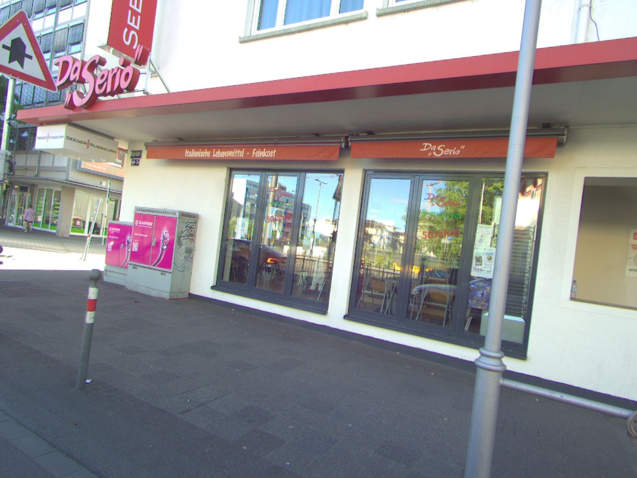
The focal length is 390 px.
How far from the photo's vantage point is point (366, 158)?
600 centimetres

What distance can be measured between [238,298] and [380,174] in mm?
3516

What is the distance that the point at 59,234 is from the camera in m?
24.6

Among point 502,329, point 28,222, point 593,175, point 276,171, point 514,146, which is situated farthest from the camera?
point 28,222

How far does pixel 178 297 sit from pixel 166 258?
0.79 m

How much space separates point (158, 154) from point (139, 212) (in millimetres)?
1257

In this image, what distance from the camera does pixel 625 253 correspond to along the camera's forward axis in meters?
6.23

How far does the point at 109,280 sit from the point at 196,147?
3762mm

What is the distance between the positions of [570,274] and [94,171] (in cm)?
2751

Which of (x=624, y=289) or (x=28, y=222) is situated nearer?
(x=624, y=289)

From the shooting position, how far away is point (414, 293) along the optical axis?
646cm

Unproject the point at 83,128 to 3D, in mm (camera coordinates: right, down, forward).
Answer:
(-5264, -2367, 8955)

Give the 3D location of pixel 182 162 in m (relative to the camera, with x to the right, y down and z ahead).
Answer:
(-2.96, -1.60, 8.67)

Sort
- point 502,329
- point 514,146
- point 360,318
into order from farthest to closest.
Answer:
1. point 360,318
2. point 502,329
3. point 514,146

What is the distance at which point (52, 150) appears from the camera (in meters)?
8.95

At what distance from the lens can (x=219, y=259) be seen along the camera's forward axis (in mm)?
8002

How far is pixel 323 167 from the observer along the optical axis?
6.82m

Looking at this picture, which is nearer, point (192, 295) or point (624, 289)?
point (624, 289)

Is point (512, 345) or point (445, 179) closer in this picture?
point (512, 345)

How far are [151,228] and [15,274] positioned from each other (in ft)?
10.9

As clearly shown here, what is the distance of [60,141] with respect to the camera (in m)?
8.64

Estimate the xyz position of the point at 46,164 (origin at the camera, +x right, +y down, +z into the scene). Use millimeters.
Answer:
(-17822, -4689, 26277)

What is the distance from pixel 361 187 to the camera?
6.42m
